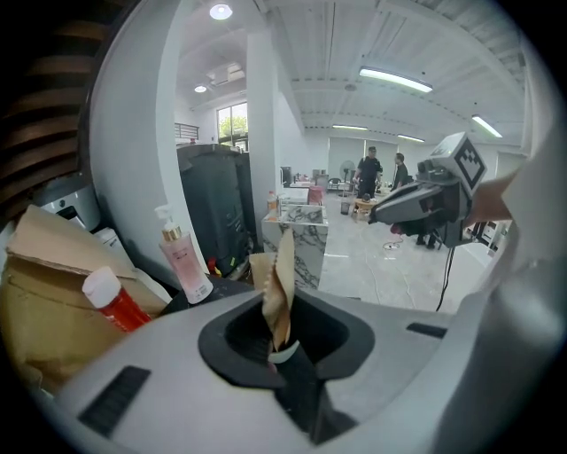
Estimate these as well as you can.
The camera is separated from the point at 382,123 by 3.65 meters.
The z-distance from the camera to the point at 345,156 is 4.84 meters.
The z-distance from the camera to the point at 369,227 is 2.81 meters.
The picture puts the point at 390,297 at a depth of 1.23 meters.
